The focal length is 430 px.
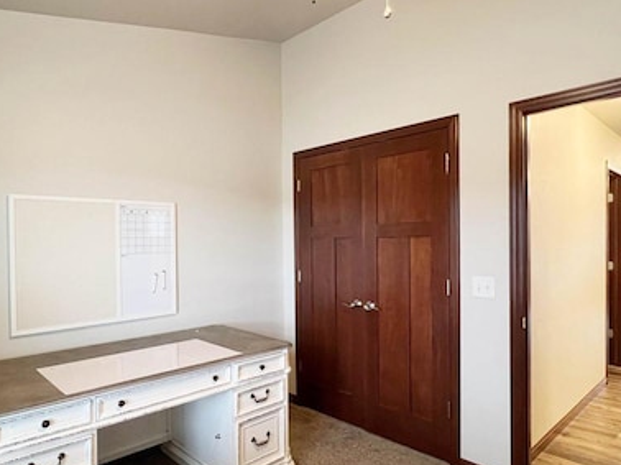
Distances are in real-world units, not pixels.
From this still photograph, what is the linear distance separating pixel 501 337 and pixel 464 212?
2.32 ft

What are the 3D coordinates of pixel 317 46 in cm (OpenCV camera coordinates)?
(2, -138, 329)

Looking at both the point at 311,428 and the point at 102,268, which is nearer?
the point at 102,268

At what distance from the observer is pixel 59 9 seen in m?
2.32

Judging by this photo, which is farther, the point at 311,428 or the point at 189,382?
the point at 311,428

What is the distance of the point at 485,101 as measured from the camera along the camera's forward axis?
8.22ft

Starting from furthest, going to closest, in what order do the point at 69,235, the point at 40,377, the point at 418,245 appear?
1. the point at 418,245
2. the point at 69,235
3. the point at 40,377

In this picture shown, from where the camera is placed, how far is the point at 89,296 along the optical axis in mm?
2405

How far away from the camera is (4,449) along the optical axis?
142 centimetres

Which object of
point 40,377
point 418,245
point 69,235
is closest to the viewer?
point 40,377

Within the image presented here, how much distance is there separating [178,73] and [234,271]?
1465 millimetres

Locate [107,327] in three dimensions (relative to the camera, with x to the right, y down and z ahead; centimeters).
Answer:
(-127, 59, 248)

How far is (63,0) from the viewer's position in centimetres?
226

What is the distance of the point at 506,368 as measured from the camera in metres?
2.41

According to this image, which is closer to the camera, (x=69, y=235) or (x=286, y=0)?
(x=69, y=235)

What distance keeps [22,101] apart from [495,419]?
10.3ft

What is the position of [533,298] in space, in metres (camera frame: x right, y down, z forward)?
(1.35, 0.42, 2.86)

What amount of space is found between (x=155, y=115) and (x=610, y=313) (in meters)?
4.84

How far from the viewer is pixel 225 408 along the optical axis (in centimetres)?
221

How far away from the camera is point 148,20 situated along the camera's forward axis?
267 centimetres

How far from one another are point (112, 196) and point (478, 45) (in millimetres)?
2277

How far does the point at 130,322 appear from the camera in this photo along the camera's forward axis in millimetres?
2585

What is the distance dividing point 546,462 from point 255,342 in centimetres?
194
